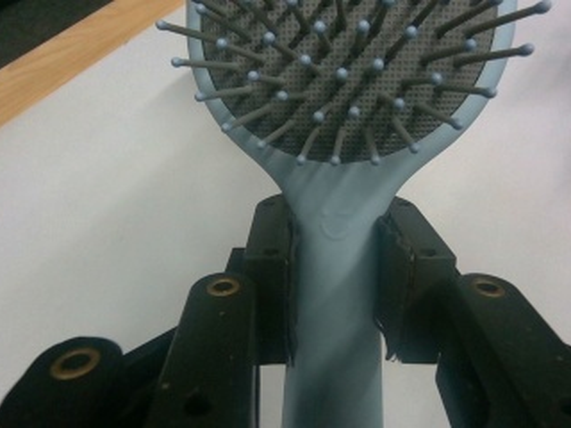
Q: How far is the handle from where the picture was taken? Use centimeters. Answer in JSON.
A: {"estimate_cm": 8.6}
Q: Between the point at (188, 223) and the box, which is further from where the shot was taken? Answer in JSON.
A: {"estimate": null}
Q: Tell me the distance between the camera and the point at (557, 329). Use centimeters. Answer in JSON.
A: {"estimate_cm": 22.1}
